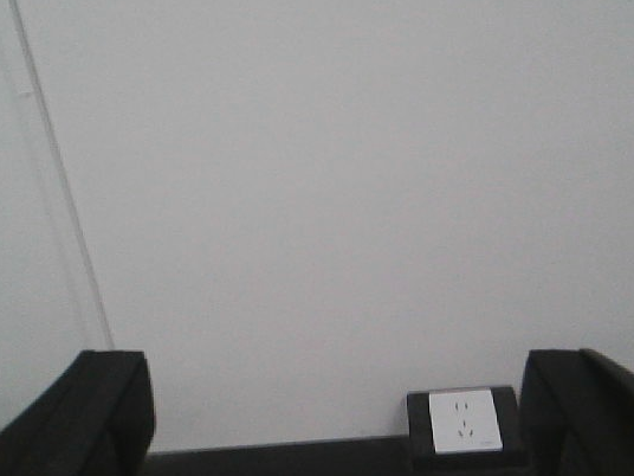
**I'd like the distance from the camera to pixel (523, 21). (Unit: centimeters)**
Around 71.5 centimeters.

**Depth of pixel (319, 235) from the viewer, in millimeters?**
817 millimeters from the camera.

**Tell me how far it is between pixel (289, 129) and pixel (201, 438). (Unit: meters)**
Just about 0.504 meters.

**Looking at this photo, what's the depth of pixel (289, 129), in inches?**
That's 31.0 inches.

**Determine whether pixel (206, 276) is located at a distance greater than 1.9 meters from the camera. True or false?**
False.

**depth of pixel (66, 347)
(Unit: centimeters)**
Its depth is about 91.9 centimeters.

